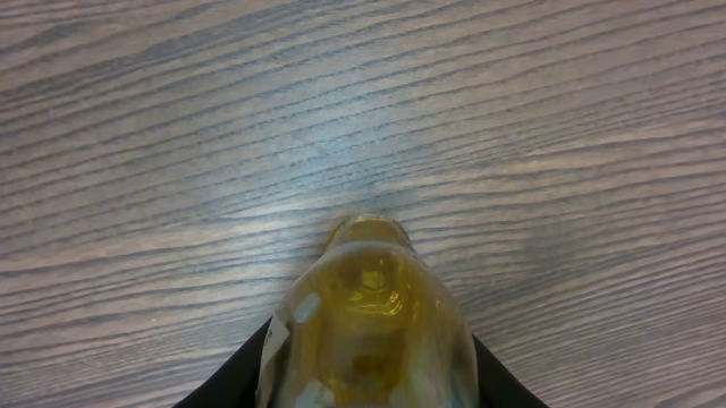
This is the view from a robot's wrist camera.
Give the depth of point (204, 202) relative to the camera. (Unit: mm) 202 mm
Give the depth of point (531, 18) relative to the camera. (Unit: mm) 223 mm
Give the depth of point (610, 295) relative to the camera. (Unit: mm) 223 mm
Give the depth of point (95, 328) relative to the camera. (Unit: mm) 195 mm
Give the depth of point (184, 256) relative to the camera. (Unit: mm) 200 mm
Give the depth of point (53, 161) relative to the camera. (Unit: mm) 195 mm
